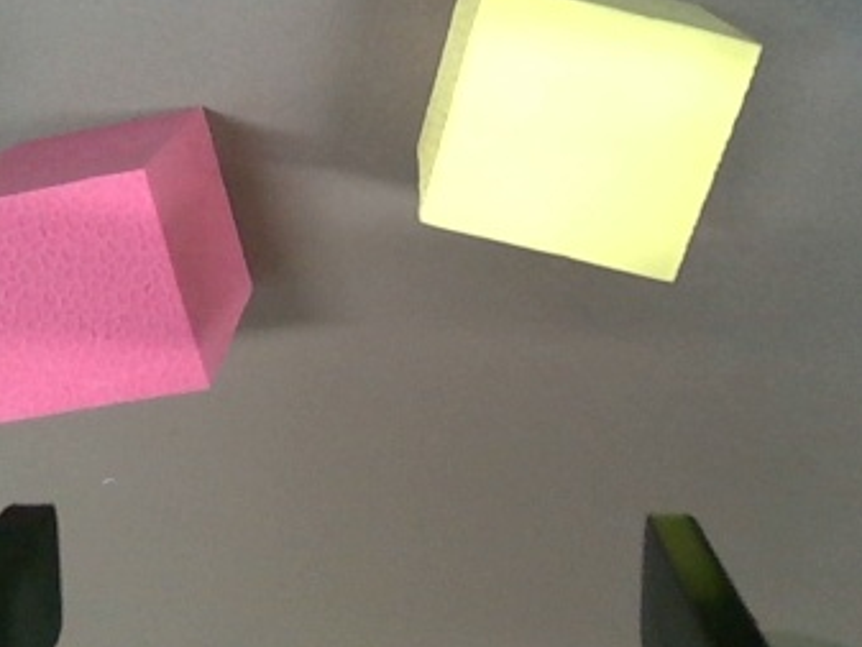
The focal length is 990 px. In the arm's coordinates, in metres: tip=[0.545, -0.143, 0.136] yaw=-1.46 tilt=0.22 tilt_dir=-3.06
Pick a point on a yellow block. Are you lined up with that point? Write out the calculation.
Yellow block: at (587, 118)
Where the gripper would land: (382, 251)
Gap right in the picture ≈ 0.049 m
Gap up in the picture ≈ 0.055 m
Picture right, in the arm's axes = (cos(yaw), sin(yaw)) = (cos(-1.46), sin(-1.46)) = (0.111, -0.994)
Picture up, in the arm's axes = (-sin(yaw), cos(yaw)) = (0.994, 0.111)
Move = gap right · picture right + gap up · picture up = 0.049 · (0.111, -0.994) + 0.055 · (0.994, 0.111) = (0.060, -0.043) m
Target = tip + move = (0.545, -0.143) + (0.060, -0.043) = (0.605, -0.186) m
Length of the move = √(0.060² + (-0.043)²) = 0.074 m
Lined up (within 0.02 m)? 0.074 ≥ 0.02, so no
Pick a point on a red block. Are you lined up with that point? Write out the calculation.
Red block: at (85, 267)
Where the gripper would land: (382, 251)
Gap right in the picture ≈ -0.069 m
Gap up in the picture ≈ 0.020 m
Picture right, in the arm's axes = (cos(yaw), sin(yaw)) = (cos(-1.46), sin(-1.46)) = (0.111, -0.994)
Picture up, in the arm's axes = (-sin(yaw), cos(yaw)) = (0.994, 0.111)
Move = gap right · picture right + gap up · picture up = -0.069 · (0.111, -0.994) + 0.020 · (0.994, 0.111) = (0.012, 0.071) m
Target = tip + move = (0.545, -0.143) + (0.012, 0.071) = (0.557, -0.072) m
Length of the move = √(0.012² + 0.071²) = 0.072 m
Lined up (within 0.02 m)? 0.072 ≥ 0.02, so no
